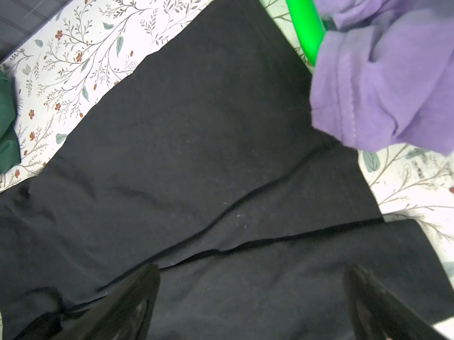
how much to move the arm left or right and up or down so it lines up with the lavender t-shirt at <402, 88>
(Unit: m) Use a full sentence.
The alignment correction needed for the lavender t-shirt at <402, 88> in the gripper's own frame is 0.065 meters right and 0.079 meters up.
